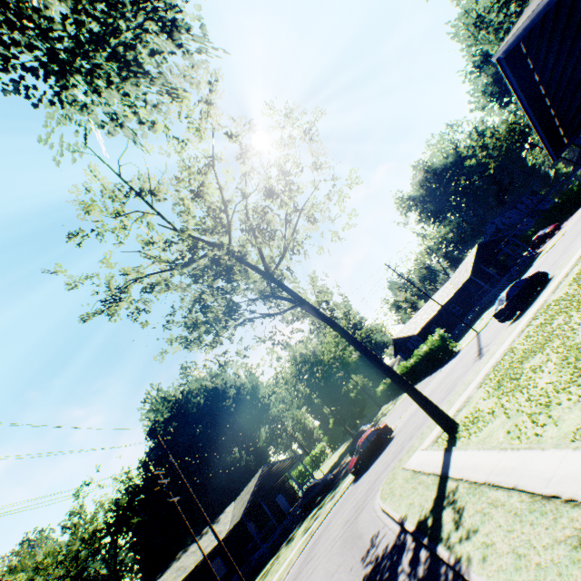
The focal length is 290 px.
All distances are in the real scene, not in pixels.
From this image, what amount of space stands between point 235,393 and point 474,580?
60.8 meters

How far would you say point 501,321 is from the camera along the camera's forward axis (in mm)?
20875

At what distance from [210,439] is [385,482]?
4852 cm

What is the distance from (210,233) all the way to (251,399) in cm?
5475

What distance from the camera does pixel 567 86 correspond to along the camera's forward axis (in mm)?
7539

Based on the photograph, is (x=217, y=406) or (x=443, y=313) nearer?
(x=443, y=313)

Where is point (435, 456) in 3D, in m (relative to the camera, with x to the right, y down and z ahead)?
(6.11, 6.99, 12.25)

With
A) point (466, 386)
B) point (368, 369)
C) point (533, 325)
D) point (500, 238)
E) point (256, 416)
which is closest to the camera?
point (533, 325)

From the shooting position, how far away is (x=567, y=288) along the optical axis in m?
15.2

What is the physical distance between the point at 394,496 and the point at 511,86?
15217 millimetres

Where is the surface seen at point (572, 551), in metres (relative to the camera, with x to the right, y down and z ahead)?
(4.23, 3.92, 4.36)

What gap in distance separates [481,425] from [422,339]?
3357 cm

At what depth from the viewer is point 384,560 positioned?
9188 millimetres

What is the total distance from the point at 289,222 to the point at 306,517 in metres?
29.7

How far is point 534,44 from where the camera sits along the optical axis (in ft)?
22.4

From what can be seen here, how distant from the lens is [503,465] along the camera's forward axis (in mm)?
7605

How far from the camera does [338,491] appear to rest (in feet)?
82.2

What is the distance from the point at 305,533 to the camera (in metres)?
22.7

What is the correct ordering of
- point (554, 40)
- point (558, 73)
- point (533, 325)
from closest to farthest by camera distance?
point (554, 40) → point (558, 73) → point (533, 325)

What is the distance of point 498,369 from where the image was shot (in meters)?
14.3

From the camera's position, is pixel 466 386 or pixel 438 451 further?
pixel 466 386

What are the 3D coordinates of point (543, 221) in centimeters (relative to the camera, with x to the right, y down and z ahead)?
(4139, -1137, 4756)

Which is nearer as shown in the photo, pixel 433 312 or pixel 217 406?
pixel 433 312
